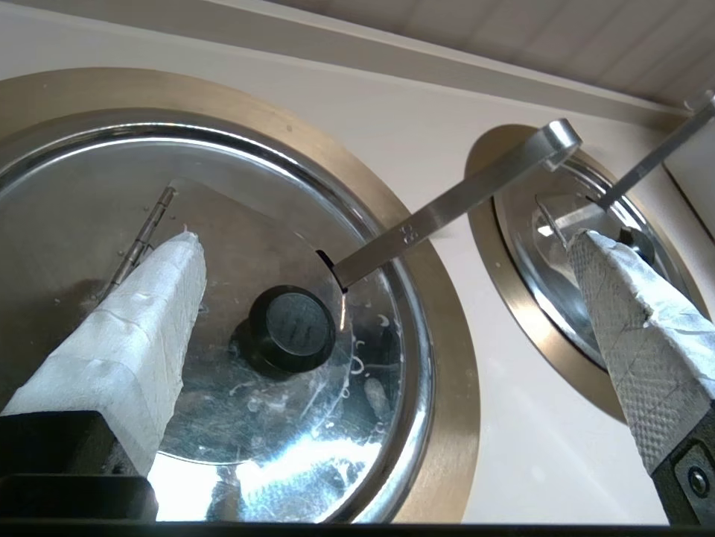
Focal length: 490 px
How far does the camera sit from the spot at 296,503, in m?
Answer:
That's 0.204 metres.
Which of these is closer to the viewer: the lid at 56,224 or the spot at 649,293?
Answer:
Looks like the spot at 649,293.
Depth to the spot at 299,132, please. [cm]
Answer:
Depth: 32.1 centimetres.
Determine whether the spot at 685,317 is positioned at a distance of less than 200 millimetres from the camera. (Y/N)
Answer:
Y
